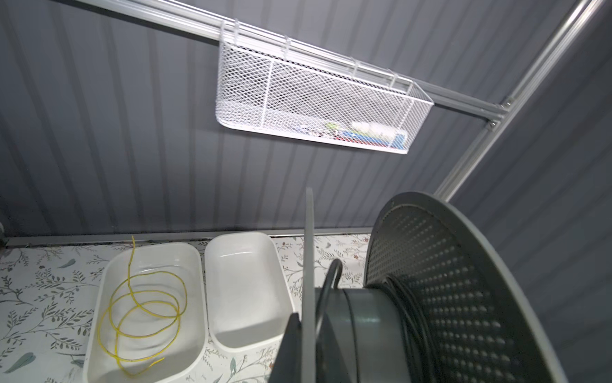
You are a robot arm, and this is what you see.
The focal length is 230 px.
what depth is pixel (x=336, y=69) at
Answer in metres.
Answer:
I'd say 0.458 m.
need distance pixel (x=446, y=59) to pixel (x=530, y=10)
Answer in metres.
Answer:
It's about 0.204 m.
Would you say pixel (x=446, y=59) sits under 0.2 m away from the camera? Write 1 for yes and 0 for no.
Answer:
0
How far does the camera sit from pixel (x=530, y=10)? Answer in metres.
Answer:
It's roughly 0.518 m from the lens.
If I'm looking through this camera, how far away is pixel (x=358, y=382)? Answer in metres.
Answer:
Roughly 0.096 m from the viewpoint.
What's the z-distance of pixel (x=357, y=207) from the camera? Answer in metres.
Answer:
Approximately 0.783 m.
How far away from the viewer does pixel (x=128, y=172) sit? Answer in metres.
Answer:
About 0.496 m.
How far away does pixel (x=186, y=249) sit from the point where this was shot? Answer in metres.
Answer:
Around 0.510 m.
